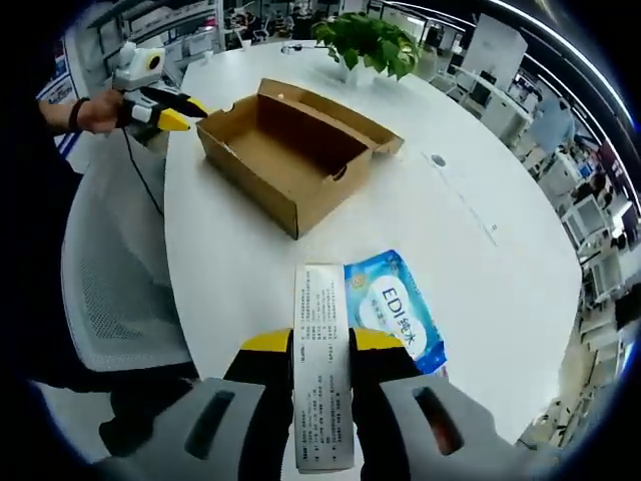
From this vantage point, how far off is the blue wet-wipe pack at (396, 316)?
Answer: Approx. 221 mm
Give me the range from the camera to the slim white printed carton at (323, 366).
Answer: Approx. 86 mm
Checking: how far is the shoe box at (290, 150) from my camera right now?
Answer: Approx. 392 mm
So how far is the slim white printed carton at (323, 366) from the blue wet-wipe pack at (396, 316)?
Answer: Approx. 162 mm
checking depth order, point (369, 294) or the white table at (481, 200) nearer the camera?
Answer: Point (369, 294)
How much distance separates the camera from point (287, 191)?
Answer: Approx. 340 mm
Report the point-to-point distance between the white table at (481, 200) and the shoe box at (290, 150).
Answer: Approx. 444 mm
Range to point (481, 152)?
Answer: Approx. 502 mm
